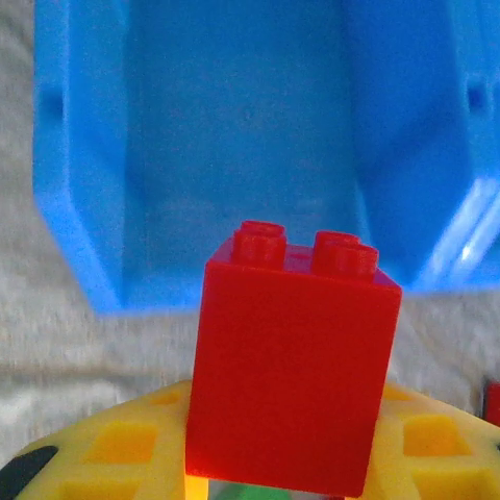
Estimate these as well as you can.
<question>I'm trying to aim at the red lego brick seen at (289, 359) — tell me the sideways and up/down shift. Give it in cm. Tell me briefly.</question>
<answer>Approximately 0.2 centimetres to the right and 2.8 centimetres up.</answer>
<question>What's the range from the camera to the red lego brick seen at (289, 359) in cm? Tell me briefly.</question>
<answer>The red lego brick seen at (289, 359) sits about 6.5 centimetres away.</answer>
